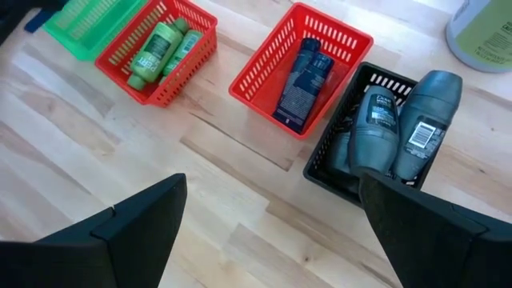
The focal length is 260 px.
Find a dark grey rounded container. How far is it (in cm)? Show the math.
Position in the image: (376, 138)
Opposite edges: (351, 131), (398, 131)
Size in the image = 398 − 351 = 47 px
Actual size ≈ 4.5 cm
Depth = focal length × actual size / size in the image = 260 × 4.5 / 47 = 24.9 cm
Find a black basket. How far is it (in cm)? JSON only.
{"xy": [326, 142], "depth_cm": 30.5}
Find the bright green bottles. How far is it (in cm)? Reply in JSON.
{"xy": [154, 50], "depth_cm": 36.1}
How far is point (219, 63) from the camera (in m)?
0.393
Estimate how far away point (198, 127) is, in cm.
37.3
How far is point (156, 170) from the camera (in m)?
0.367
